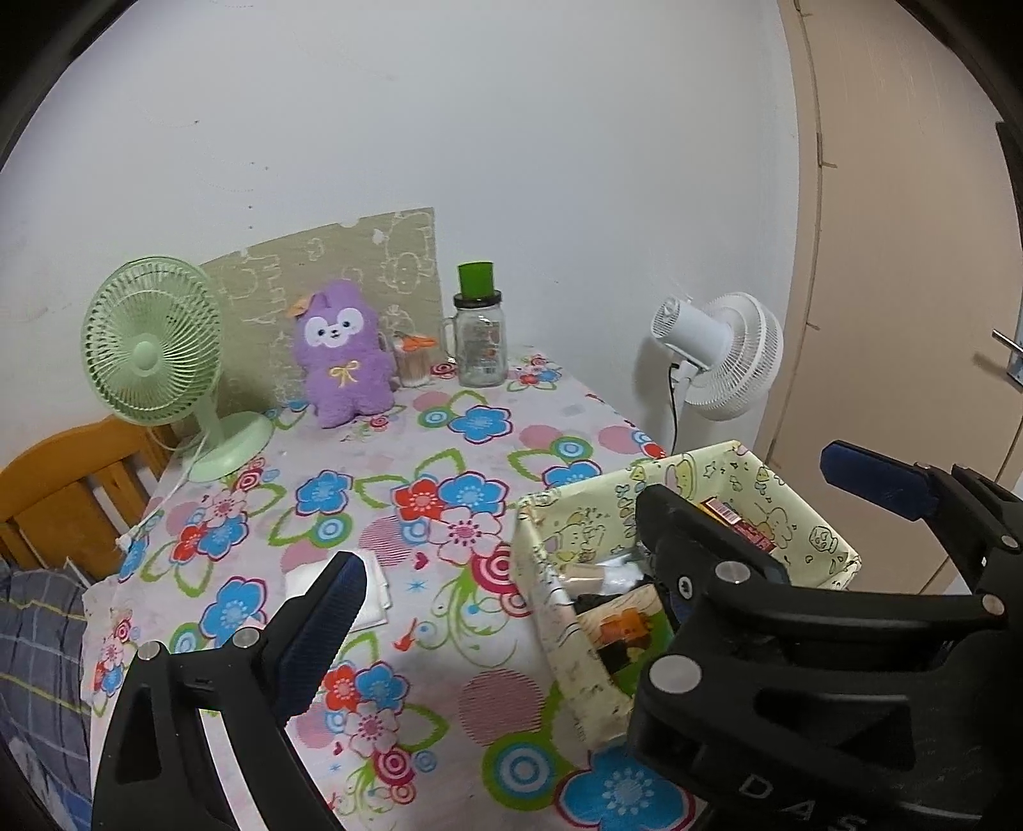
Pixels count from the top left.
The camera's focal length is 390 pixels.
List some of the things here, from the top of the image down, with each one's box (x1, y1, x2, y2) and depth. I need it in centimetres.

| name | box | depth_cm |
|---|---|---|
| purple plush toy | [293, 280, 396, 428] | 50.4 |
| small clear container | [444, 291, 508, 387] | 55.7 |
| white fan | [651, 293, 783, 421] | 69.5 |
| small clear container | [391, 332, 437, 387] | 58.3 |
| white folded tissue | [285, 548, 392, 632] | 28.2 |

